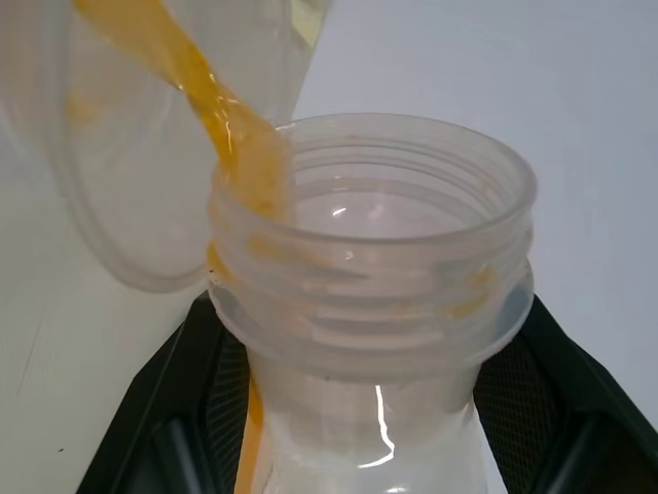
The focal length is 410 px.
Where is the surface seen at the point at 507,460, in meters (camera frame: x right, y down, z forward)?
(0.033, 0.038, 0.071)

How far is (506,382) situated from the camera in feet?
0.234

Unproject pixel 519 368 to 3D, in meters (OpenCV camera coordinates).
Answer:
(0.033, 0.021, 0.068)

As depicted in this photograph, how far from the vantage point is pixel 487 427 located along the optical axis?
0.255ft

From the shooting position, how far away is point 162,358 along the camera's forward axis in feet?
0.213

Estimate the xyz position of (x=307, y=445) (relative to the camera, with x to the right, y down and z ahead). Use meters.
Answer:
(-0.004, 0.044, 0.089)

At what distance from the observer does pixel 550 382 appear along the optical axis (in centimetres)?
6.3

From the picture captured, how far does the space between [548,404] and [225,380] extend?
51 millimetres

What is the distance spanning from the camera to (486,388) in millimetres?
77

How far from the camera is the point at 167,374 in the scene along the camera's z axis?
0.203 feet

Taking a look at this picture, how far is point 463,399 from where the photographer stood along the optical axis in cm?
8.5

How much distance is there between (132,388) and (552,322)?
71 mm

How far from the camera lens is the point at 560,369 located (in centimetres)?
6.4

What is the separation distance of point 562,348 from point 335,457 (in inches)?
2.11

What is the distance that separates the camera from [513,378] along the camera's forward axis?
0.070 m
